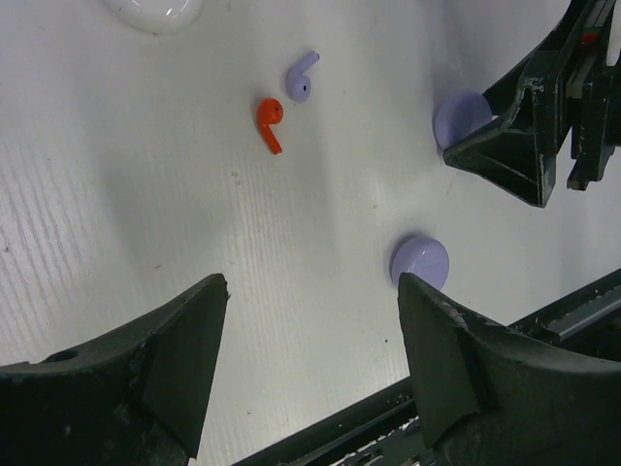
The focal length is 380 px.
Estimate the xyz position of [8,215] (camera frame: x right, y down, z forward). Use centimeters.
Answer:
(-14.6, -0.8, 17.7)

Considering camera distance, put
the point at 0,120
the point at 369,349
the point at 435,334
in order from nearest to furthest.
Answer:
the point at 435,334
the point at 0,120
the point at 369,349

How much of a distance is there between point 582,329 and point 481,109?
12.28 inches

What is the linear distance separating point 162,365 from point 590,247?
0.480 metres

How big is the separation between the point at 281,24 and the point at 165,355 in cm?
20.3

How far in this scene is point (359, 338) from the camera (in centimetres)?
28.8

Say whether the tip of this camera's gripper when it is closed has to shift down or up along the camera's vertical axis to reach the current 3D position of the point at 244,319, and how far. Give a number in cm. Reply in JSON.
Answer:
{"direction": "down", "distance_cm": 3.7}

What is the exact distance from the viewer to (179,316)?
100 millimetres

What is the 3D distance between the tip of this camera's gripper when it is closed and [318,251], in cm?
11.0

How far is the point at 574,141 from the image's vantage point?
22.4cm

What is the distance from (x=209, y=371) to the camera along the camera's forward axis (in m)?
0.123

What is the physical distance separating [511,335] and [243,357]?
7.63 inches

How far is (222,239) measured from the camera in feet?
0.744

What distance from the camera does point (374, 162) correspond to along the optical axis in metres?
0.268

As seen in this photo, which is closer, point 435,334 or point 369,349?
point 435,334

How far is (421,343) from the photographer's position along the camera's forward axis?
114mm

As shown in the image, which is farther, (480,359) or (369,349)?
(369,349)

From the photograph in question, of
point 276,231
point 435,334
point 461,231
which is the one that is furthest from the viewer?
point 461,231

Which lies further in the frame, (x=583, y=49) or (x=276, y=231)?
(x=276, y=231)

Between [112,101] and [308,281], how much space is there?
0.510 feet

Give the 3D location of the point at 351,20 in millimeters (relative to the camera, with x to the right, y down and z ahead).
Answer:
(23, -137, 243)

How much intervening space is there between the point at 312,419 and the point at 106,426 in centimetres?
24.4

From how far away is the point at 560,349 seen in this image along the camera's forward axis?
0.076m

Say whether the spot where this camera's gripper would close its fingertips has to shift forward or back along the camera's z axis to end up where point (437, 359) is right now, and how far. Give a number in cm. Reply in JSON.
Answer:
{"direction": "back", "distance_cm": 4.9}

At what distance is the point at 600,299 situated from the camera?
456mm

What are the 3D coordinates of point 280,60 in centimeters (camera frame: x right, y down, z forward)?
(-2.1, -10.3, 22.5)

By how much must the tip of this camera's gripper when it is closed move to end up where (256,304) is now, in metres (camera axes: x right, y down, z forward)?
(-0.036, 0.027, 0.095)
